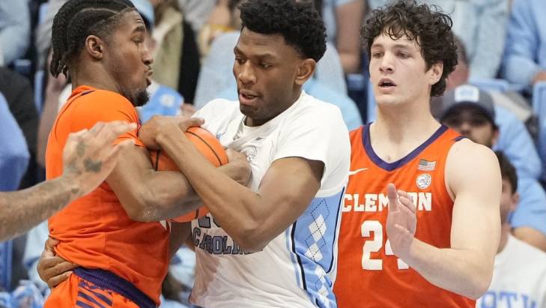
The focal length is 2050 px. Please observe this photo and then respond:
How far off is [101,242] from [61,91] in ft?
22.4

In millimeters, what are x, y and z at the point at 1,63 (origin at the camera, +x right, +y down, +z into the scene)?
(-1965, -657, 14864)

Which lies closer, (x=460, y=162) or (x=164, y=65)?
(x=460, y=162)

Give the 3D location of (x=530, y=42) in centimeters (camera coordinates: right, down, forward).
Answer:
(214, -92, 1700)

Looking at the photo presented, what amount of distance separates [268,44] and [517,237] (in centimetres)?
617

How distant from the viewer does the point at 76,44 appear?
7.85m

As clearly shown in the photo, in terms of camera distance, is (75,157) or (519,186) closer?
(75,157)

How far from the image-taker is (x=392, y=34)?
9.64m

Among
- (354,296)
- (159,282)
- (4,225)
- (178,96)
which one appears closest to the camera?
(4,225)

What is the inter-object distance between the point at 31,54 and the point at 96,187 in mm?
8779

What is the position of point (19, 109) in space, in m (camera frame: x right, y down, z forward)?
(-1.76, -0.31, 14.20)

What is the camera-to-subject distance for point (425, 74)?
9685 millimetres

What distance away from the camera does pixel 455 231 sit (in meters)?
8.77

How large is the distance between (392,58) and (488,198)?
968 mm

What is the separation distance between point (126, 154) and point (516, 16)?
33.2 feet

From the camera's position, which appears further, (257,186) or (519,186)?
(519,186)

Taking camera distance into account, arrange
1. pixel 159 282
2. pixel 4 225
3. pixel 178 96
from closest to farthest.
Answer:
1. pixel 4 225
2. pixel 159 282
3. pixel 178 96

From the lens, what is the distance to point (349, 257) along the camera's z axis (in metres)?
9.37

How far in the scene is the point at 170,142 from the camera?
7479 mm

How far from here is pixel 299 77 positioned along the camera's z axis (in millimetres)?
8119

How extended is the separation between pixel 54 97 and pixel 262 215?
276 inches

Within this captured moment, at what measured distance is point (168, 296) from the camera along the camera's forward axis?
12.6m

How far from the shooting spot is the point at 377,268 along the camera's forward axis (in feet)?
30.5
